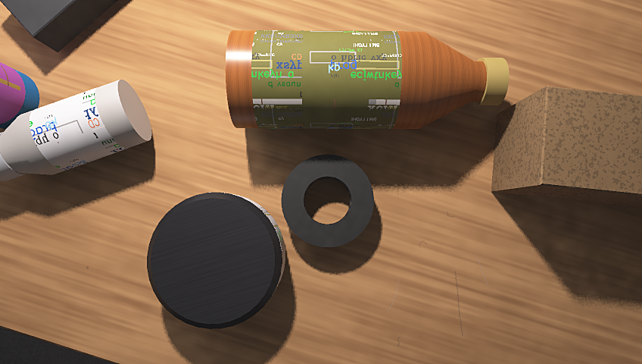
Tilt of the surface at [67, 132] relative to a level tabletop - 18 degrees
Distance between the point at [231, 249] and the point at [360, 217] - 0.086 m
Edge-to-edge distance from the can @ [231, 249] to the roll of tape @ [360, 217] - 0.007 m
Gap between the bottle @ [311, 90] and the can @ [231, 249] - 0.043 m
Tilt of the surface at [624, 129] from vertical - 90 degrees
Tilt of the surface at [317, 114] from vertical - 32 degrees
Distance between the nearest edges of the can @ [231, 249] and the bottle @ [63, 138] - 0.049 m
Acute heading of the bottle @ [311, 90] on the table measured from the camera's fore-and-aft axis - 89 degrees
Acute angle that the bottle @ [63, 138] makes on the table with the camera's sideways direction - 20 degrees
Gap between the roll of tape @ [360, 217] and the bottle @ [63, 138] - 0.096 m
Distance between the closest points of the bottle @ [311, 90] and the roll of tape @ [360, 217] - 0.017 m
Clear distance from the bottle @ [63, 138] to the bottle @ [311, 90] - 0.062 m
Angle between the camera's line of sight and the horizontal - 86 degrees
